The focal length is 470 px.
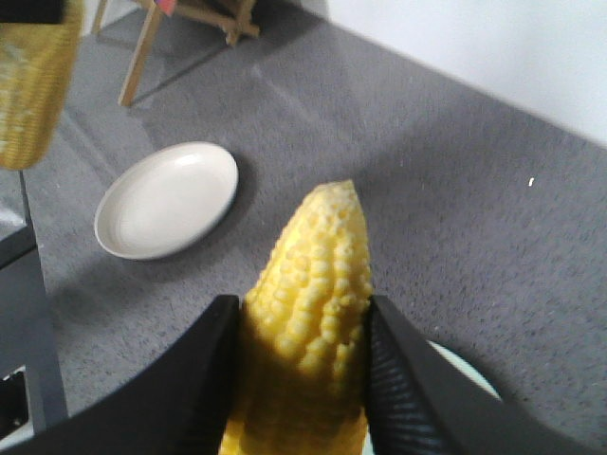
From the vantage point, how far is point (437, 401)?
72 millimetres

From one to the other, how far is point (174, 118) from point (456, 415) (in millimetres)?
777

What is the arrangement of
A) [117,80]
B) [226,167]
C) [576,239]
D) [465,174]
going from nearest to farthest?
[576,239] → [465,174] → [226,167] → [117,80]

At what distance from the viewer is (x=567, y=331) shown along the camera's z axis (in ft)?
1.284

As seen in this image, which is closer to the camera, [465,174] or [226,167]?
[465,174]

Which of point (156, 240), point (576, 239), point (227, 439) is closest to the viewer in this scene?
point (227, 439)

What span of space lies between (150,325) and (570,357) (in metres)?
0.403

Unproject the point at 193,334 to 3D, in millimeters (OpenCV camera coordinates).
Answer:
(-22, 24, 93)

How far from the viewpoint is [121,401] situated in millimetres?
70

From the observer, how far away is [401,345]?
0.296ft

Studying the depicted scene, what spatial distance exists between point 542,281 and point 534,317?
0.038 meters

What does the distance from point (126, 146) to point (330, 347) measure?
0.736 m

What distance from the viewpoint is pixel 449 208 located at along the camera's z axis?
510 mm

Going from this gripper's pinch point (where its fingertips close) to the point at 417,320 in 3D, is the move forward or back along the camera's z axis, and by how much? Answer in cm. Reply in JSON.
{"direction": "forward", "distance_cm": 31.2}

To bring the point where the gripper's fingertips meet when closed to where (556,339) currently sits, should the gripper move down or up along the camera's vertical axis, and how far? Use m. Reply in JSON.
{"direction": "down", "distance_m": 0.076}

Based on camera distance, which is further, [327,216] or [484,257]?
[484,257]

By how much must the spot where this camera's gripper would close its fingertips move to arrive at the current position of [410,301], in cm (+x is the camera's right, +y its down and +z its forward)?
(10.0, 5.6, 32.7)

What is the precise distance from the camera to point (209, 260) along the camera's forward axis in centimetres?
55.2

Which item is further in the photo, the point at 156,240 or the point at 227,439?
the point at 156,240

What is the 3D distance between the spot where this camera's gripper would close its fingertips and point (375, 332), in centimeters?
2.3

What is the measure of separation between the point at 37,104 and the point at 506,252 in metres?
0.409

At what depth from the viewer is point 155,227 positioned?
0.610 metres

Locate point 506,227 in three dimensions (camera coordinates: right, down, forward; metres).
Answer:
(0.203, 0.016, 0.474)

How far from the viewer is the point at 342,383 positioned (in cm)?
10.5

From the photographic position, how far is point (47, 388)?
0.527 meters

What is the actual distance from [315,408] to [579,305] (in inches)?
14.91

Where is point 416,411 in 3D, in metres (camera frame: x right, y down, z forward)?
(0.018, 0.032, 0.075)
